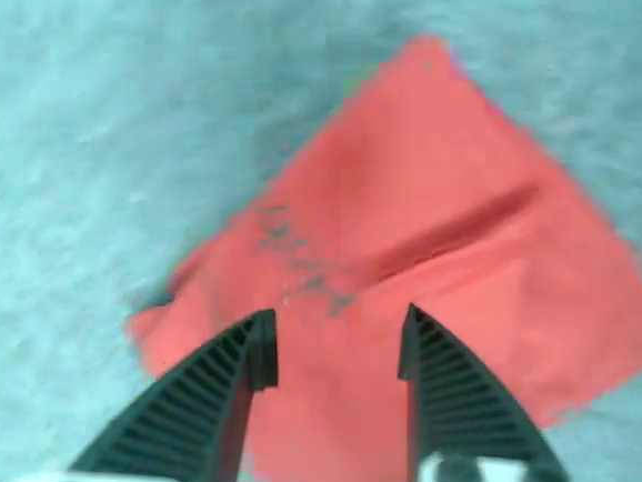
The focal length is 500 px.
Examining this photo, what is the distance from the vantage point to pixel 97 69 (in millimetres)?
207

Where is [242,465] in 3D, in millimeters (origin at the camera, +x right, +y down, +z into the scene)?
(-34, 98, 219)

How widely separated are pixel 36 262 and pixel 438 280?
0.173m

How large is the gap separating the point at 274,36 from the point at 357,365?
140mm

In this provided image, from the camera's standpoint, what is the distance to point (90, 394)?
0.221m

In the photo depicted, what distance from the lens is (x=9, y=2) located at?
206 mm

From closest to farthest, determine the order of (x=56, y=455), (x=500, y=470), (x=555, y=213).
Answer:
1. (x=500, y=470)
2. (x=555, y=213)
3. (x=56, y=455)

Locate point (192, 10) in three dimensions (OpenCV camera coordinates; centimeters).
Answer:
(-5.2, -9.4, 20.3)

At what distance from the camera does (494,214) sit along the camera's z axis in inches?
7.84

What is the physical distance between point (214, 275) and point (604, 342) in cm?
16.0

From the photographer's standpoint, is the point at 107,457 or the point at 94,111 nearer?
the point at 107,457

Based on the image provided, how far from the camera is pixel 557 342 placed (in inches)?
8.08

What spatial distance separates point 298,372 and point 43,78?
165mm

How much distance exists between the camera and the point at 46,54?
20.8cm

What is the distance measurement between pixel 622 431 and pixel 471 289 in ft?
0.282

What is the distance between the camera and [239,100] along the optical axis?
20.6cm

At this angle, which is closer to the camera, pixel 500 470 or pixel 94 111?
pixel 500 470

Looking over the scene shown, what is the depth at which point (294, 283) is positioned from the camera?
0.209 metres

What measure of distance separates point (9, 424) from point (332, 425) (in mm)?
148

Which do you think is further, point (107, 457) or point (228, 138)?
point (228, 138)

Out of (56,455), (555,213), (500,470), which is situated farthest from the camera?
(56,455)

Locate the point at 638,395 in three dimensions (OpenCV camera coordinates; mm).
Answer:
(129, 63, 208)

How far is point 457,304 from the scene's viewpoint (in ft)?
0.676
